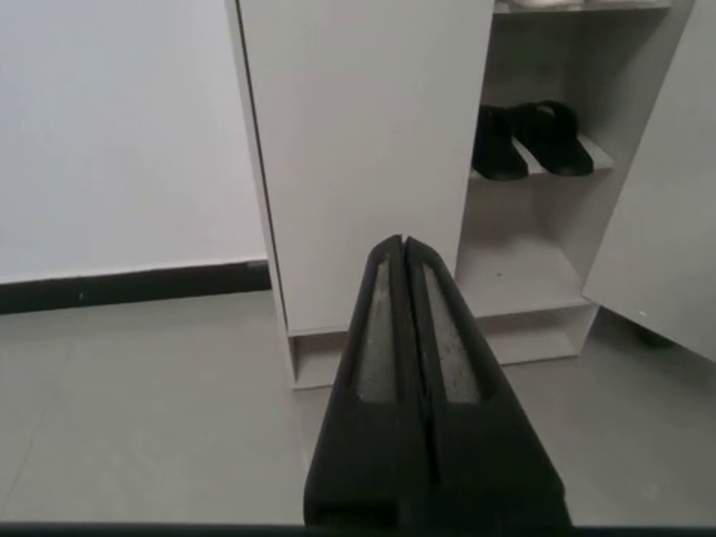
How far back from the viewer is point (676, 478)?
0.70 metres

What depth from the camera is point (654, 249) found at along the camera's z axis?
64.7 centimetres

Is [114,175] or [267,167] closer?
[267,167]

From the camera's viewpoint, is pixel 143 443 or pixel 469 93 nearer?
pixel 469 93

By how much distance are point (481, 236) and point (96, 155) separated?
64.8 cm

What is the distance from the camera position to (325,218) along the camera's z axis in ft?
1.87

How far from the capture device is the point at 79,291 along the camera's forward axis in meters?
0.91

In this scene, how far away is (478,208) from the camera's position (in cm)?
91.3

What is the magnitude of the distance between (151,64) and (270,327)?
18.01 inches

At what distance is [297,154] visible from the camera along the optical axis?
20.12 inches

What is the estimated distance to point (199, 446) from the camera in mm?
729

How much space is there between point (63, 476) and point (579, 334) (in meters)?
0.83

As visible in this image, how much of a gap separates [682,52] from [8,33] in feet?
2.73

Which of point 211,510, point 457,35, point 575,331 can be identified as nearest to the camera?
point 457,35

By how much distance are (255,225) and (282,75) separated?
0.45 metres

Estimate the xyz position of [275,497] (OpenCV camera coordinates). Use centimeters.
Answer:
(-11.6, 32.0, 68.1)

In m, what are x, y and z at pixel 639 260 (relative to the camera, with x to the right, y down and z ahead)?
(0.388, -0.011, 0.669)

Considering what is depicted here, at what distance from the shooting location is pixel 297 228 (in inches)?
22.49

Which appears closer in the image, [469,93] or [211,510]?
[469,93]

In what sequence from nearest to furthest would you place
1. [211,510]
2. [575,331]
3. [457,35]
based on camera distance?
[457,35], [211,510], [575,331]

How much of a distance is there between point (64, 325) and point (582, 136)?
3.075 ft

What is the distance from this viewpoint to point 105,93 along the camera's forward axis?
0.72 meters

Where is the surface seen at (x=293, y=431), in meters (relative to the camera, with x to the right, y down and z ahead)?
(-0.099, 0.249, 0.745)
